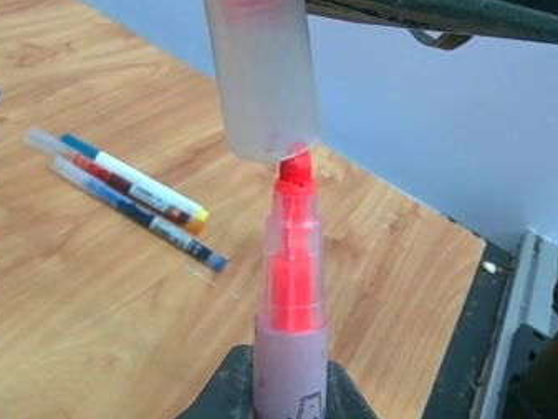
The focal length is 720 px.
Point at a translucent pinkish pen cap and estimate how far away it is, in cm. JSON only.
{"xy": [254, 5], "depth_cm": 8.4}
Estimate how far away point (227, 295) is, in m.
0.476
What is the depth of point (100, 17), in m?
0.744
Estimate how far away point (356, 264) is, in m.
0.578
